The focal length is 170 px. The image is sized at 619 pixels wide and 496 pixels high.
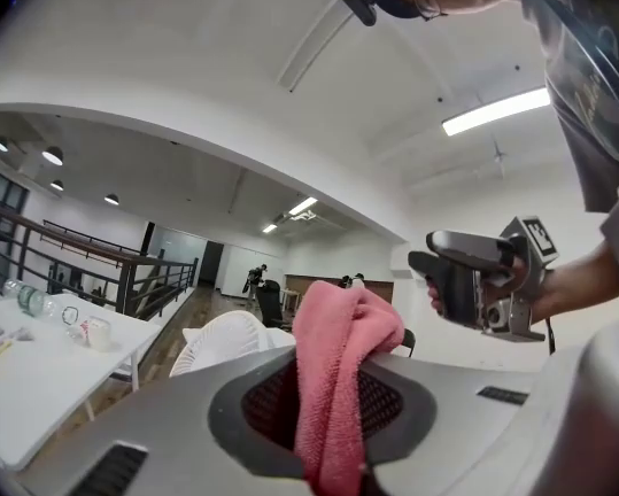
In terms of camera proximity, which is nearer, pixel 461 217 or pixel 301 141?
pixel 301 141

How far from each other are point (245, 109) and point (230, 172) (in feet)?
8.63

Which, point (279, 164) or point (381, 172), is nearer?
point (279, 164)

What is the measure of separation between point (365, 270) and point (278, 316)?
2318 millimetres

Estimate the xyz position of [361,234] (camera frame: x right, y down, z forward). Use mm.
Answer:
(1256, -329, 4089)

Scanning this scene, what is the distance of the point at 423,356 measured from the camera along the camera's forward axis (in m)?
2.14

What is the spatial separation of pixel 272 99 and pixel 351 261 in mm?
3535

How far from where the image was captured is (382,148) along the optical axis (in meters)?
2.30

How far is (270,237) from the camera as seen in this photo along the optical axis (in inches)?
234.02

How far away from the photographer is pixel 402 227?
2665 millimetres

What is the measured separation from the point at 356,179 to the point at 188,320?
3.55 meters

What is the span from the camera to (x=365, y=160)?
236.5 cm

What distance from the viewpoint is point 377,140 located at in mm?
2361

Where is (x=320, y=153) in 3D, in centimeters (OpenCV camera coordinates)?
(13.2, -115.2, 195.7)

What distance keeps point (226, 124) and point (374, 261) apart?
341.8cm

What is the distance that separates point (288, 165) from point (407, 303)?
270.1cm

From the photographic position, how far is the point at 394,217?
257.1 centimetres

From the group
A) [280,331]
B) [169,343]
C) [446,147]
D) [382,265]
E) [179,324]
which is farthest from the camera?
[382,265]

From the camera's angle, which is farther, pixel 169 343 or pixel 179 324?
pixel 179 324

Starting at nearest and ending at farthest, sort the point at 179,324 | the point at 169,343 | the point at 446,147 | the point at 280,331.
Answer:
the point at 280,331
the point at 169,343
the point at 446,147
the point at 179,324

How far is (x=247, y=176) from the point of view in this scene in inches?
152.43

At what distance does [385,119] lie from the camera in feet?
6.47

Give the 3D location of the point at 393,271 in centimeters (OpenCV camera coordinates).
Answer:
(147.8, 40.8, 283.3)
